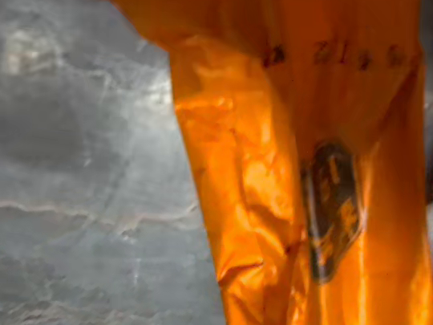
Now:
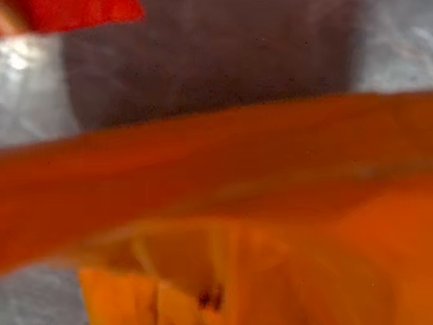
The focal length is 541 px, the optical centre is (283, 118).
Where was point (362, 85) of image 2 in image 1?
out of view
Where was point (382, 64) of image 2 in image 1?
out of view
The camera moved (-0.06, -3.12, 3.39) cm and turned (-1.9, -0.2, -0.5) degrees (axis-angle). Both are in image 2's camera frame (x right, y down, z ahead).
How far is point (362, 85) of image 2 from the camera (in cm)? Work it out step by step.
In image 1: out of view, so can't triangulate
Depth ≈ 7.6 cm
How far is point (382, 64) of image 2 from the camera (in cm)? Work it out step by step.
In image 1: out of view, so can't triangulate
Depth ≈ 7.5 cm
